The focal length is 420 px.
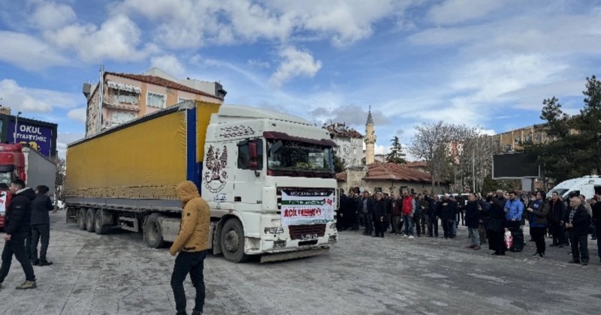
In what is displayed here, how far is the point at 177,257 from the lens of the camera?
510 centimetres

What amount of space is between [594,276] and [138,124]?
1225cm

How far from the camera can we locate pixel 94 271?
8.60 m

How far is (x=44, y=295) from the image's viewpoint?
654 cm

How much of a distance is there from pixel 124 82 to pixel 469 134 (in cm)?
4113

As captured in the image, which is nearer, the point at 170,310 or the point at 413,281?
the point at 170,310

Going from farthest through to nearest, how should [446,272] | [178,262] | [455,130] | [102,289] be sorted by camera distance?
[455,130], [446,272], [102,289], [178,262]

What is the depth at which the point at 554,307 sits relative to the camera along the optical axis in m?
6.27

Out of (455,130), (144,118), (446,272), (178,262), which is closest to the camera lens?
(178,262)

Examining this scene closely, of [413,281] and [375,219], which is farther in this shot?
[375,219]

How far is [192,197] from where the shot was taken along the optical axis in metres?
5.26

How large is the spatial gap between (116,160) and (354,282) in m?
9.88

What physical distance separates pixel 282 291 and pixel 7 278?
16.5 feet

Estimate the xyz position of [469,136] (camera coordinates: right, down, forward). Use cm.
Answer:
(1917, -234, 4784)

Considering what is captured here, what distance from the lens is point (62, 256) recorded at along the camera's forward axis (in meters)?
10.4

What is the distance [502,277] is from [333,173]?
13.9ft

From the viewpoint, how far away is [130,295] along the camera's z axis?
6.64 meters

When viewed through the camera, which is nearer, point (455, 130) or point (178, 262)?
point (178, 262)

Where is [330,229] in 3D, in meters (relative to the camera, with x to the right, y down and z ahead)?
(0.72, 1.74, 10.26)

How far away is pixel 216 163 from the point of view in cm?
1016

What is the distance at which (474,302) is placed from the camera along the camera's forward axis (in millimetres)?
6473

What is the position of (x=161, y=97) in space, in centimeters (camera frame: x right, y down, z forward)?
(-1774, -774, 5412)

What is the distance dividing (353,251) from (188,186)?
7.74 metres
